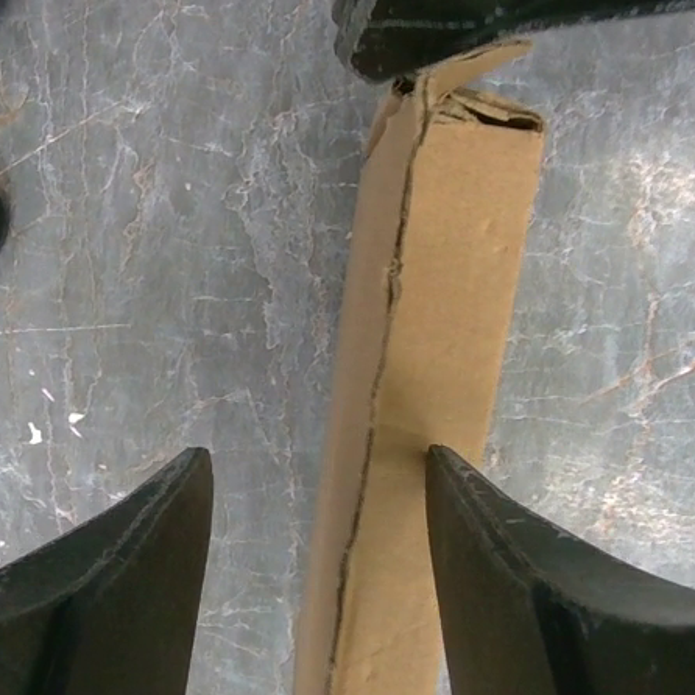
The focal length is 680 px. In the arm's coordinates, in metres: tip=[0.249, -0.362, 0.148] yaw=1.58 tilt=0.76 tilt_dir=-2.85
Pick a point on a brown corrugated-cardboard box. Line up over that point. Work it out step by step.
Brown corrugated-cardboard box: pixel (449, 175)
Going straight down, the gripper lands at: (332, 444)
Offset right in the picture ≈ 0.028 m
Offset up in the picture ≈ 0.060 m
Picture right, in the arm's axes = (cos(yaw), sin(yaw)) = (cos(1.58), sin(1.58)) = (-0.009, 1.000)
Picture up, in the arm's axes = (-sin(yaw), cos(yaw)) = (-1.000, -0.009)
Move = offset right * picture right + offset up * picture up = 0.028 * (-0.009, 1.000) + 0.060 * (-1.000, -0.009) = (-0.060, 0.027) m
Goal = tip + move = (0.249, -0.362) + (-0.060, 0.027) = (0.189, -0.335) m
Length of the move = sqrt((-0.060)^2 + 0.027^2) = 0.066 m
Lined up before the move (within 0.02 m)? 0.066 >= 0.02, so no
